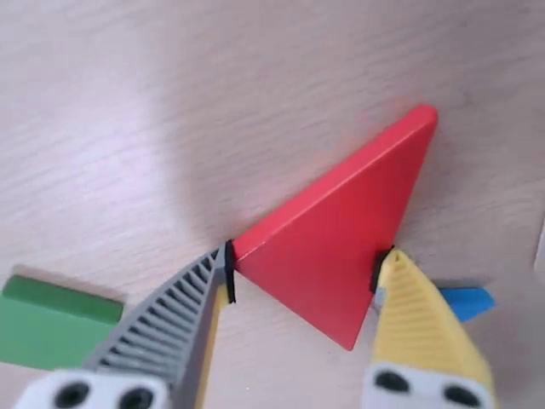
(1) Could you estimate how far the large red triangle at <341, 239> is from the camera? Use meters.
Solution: 0.113 m.
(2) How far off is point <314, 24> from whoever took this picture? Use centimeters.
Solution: 8.0 cm.
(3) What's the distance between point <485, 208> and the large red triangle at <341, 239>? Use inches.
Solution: 1.7 in.
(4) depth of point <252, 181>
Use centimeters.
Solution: 10.2 cm.
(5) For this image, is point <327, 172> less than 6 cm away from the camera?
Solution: No.
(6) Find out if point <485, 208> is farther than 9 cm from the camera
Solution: Yes.
